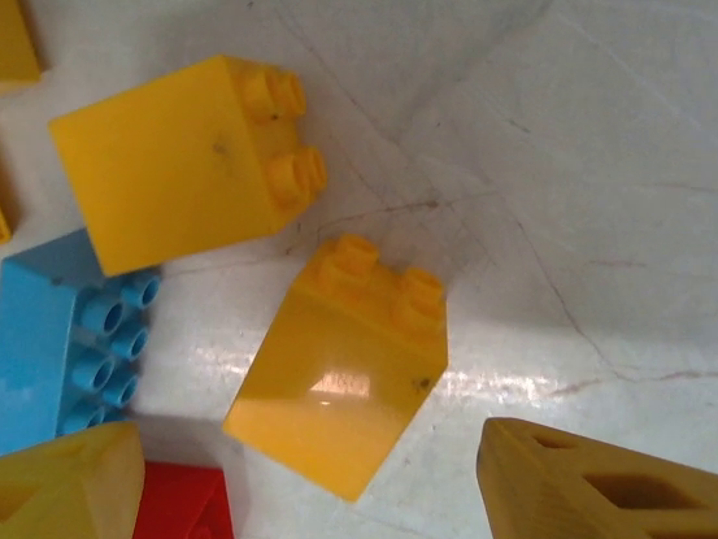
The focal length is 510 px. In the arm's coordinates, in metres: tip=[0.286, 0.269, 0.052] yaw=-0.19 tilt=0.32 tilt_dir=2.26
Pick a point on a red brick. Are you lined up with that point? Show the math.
Red brick: at (182, 514)
Spot straight below the gripper: (317, 425)
Offset right in the picture ~ -0.041 m
Offset up in the picture ~ -0.042 m
Picture right, in the arm's axes = (cos(yaw), sin(yaw)) = (cos(-0.19), sin(-0.19)) = (0.982, -0.189)
Picture up, in the arm's axes = (-sin(yaw), cos(yaw)) = (0.189, 0.982)
Move = offset right * picture right + offset up * picture up = -0.041 * (0.982, -0.189) + (-0.042) * (0.189, 0.982) = (-0.048, -0.033) m
New position = tip + move = (0.286, 0.269) + (-0.048, -0.033) = (0.238, 0.236) m
Distance to move = sqrt((-0.048)**2 + (-0.033)**2) = 0.058 m
Lined up (within 0.02 m)? 0.058 >= 0.02, so no
